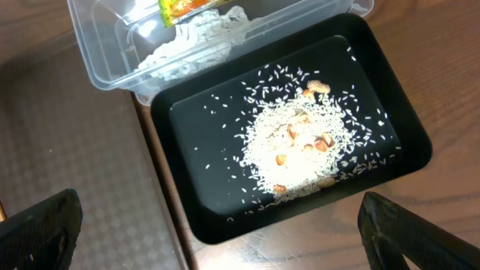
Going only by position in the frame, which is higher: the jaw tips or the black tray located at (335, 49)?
In the frame, the black tray located at (335, 49) appears higher than the jaw tips.
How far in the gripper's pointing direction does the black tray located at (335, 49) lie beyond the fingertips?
Looks like 28.5 centimeters.
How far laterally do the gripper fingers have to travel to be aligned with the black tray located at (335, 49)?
About 14.8 centimeters to the right, I think.
